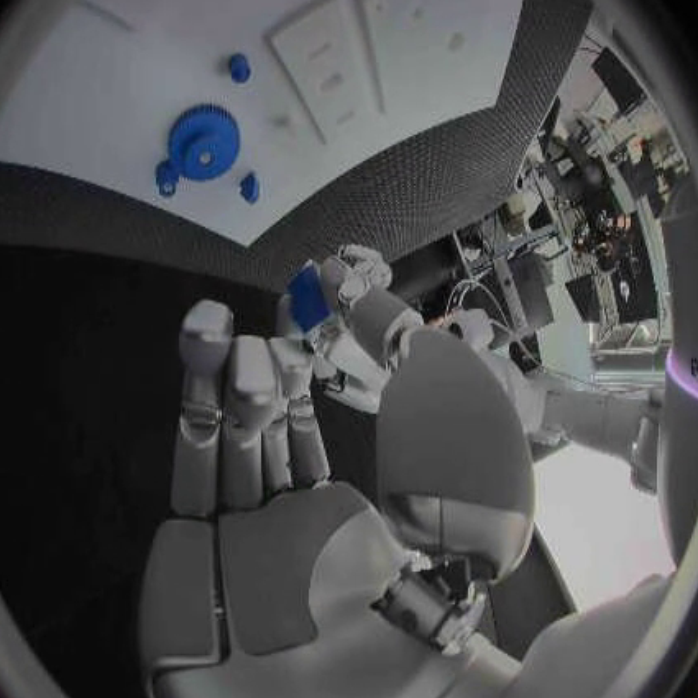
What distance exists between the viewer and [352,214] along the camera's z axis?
0.35 metres

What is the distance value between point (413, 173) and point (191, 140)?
0.30 metres

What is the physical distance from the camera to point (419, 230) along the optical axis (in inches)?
20.22

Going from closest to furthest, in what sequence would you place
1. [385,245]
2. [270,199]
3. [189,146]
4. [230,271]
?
[189,146]
[270,199]
[230,271]
[385,245]

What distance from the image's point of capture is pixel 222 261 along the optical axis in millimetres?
306

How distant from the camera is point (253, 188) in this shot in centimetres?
18.7

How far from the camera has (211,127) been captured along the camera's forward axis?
114 millimetres

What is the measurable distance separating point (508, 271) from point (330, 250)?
111.3cm

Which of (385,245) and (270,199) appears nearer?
(270,199)

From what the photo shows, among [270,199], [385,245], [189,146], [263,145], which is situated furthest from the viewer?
[385,245]

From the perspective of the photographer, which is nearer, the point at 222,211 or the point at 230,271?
the point at 222,211

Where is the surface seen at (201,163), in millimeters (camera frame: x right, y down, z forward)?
(-116, -123, 130)

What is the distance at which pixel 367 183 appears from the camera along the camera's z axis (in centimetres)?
28.7

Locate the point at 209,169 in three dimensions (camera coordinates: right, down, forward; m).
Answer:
(-0.115, -0.124, 0.141)

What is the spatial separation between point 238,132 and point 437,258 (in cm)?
136.4

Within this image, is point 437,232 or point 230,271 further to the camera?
point 437,232

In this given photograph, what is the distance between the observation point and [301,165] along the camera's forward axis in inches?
8.35

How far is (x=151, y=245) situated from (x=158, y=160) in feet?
0.37

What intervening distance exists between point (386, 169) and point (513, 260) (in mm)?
1200

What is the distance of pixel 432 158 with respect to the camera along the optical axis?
27.5 cm

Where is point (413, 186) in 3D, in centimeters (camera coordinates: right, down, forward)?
(11.1, -21.9, 33.1)

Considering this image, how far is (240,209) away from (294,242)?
13.7cm

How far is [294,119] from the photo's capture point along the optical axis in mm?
156
